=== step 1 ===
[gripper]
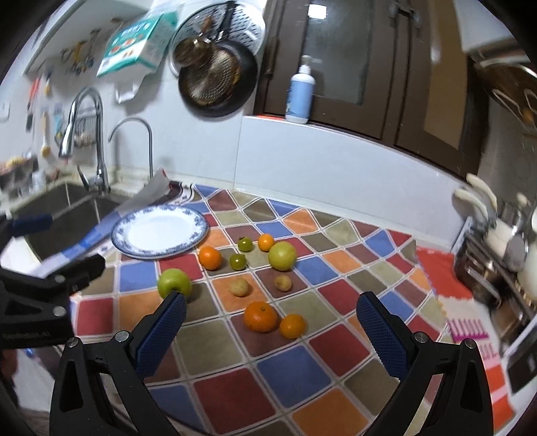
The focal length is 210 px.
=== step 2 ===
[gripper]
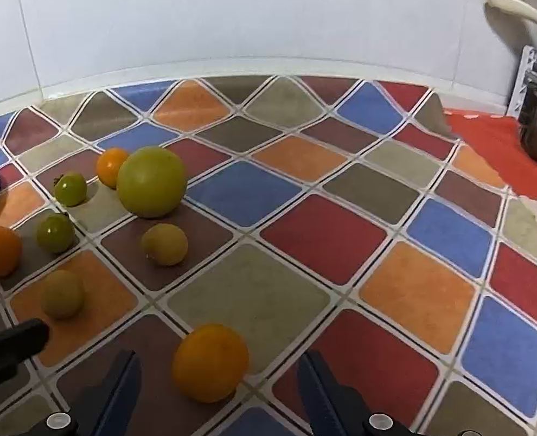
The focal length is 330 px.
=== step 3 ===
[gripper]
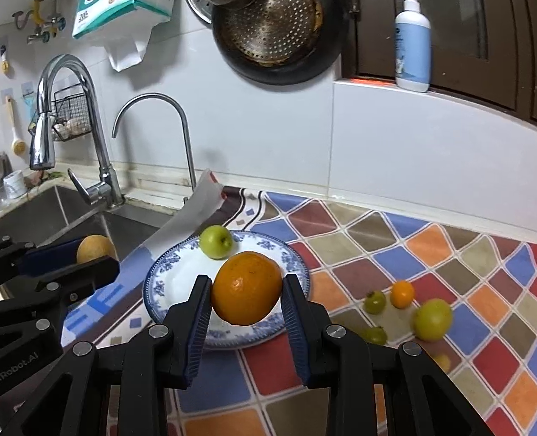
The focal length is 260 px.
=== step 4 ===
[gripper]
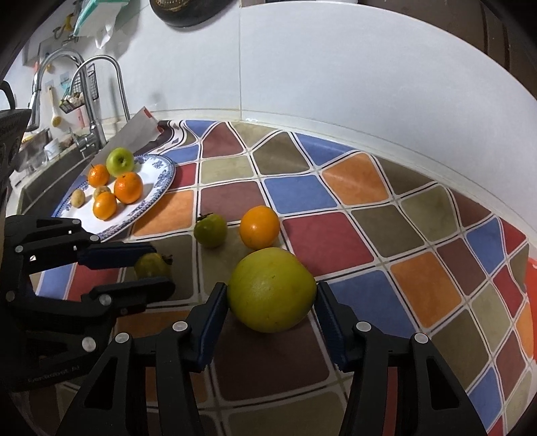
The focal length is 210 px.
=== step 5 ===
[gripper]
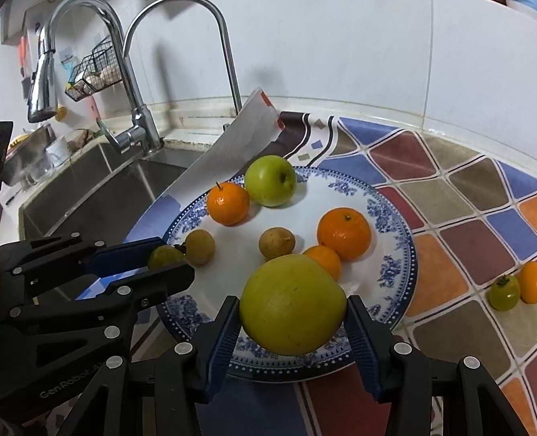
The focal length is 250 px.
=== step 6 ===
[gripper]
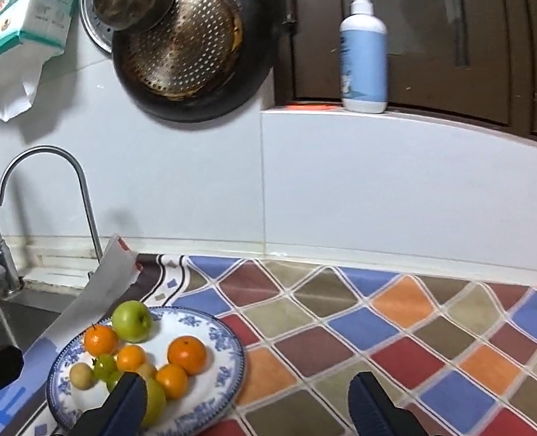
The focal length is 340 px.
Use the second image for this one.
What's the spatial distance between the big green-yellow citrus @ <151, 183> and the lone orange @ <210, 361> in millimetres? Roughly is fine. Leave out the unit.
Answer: 128
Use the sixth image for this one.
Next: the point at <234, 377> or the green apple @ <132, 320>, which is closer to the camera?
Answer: point at <234, 377>
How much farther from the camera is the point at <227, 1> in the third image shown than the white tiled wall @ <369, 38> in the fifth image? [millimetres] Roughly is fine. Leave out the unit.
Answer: 53
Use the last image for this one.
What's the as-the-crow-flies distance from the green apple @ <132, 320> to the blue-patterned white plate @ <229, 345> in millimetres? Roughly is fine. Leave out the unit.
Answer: 115
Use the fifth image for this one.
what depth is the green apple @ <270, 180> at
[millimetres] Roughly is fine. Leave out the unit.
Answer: 220
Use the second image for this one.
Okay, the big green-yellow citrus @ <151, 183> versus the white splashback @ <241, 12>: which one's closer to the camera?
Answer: big green-yellow citrus
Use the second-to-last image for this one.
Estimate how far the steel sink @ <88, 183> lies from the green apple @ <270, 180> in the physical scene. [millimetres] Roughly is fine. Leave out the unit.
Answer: 496
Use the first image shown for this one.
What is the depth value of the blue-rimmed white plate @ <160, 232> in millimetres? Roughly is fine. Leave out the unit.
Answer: 396
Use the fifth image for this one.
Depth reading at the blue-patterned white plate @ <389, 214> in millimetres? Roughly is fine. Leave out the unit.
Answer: 201
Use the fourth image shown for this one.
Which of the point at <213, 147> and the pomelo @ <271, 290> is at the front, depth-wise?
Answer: pomelo @ <271, 290>
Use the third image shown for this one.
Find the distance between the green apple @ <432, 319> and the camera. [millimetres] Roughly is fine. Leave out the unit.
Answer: 231
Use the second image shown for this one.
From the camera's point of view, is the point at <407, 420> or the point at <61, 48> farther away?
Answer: point at <61, 48>
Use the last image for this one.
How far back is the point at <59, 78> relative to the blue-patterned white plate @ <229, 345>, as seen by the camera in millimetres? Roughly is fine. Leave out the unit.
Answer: 108
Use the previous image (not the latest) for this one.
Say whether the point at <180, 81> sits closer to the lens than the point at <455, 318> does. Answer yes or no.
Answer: no
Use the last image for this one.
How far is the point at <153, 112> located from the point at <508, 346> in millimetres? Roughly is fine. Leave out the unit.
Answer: 565
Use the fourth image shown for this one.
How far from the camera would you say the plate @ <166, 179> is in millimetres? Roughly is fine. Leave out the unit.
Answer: 232
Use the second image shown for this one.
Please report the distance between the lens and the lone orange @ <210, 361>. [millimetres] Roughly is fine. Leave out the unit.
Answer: 125
